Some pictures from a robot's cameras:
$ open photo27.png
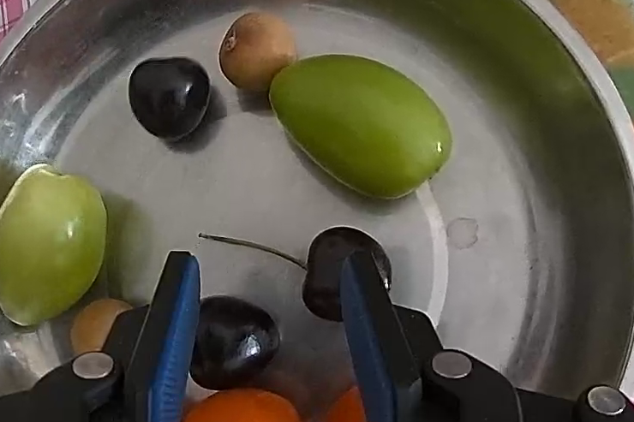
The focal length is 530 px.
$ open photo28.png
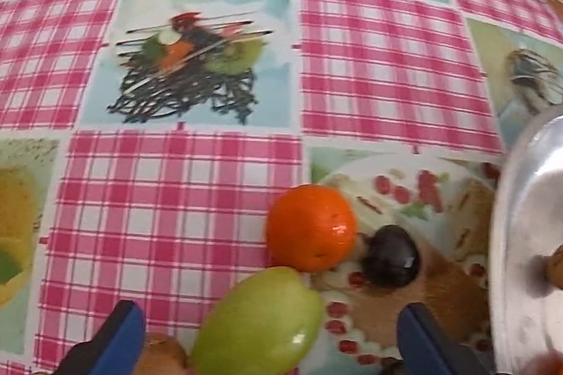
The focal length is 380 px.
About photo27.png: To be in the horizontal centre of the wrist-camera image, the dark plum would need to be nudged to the right.
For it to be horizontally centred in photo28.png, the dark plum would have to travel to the left.
